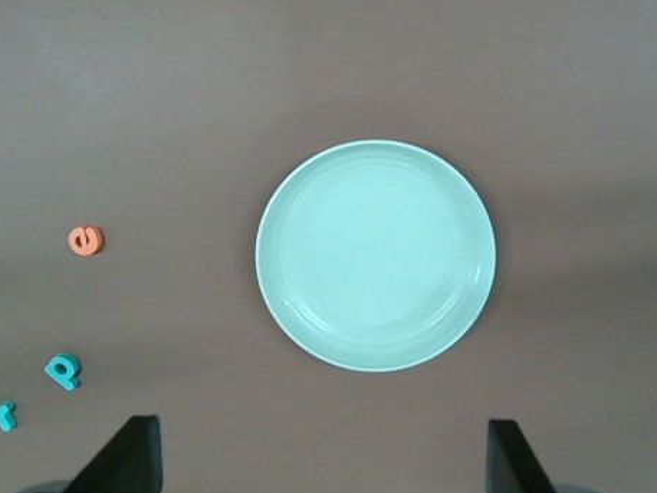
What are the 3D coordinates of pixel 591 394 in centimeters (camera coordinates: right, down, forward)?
(24.2, 13.6, 49.8)

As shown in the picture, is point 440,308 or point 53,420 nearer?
point 440,308

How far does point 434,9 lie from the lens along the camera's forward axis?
1.419 ft

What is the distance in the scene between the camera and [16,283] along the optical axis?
52.0cm

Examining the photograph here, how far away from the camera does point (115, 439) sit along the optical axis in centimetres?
14.0

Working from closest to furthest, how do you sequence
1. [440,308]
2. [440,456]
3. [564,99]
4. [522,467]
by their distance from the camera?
[522,467], [564,99], [440,308], [440,456]

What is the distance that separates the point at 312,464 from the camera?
540mm

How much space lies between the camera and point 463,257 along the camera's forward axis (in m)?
0.470

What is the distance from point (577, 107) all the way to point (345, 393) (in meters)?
0.323

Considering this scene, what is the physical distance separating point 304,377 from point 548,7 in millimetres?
379

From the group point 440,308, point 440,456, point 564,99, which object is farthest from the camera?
point 440,456

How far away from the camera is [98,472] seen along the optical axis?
12.5cm

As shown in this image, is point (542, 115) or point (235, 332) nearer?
point (542, 115)

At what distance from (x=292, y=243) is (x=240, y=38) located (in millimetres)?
174

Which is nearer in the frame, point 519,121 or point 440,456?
point 519,121

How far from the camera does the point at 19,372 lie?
0.541 m

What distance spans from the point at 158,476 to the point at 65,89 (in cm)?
40.5

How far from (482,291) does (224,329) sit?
23.2cm

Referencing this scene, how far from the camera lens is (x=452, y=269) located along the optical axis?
0.477m

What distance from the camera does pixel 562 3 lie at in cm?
42.3

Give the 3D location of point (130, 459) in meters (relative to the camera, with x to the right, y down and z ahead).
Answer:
(-0.046, 0.050, 0.134)

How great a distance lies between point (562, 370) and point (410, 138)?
25.1cm

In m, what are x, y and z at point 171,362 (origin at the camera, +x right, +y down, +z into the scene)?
(-0.143, 0.107, 0.526)
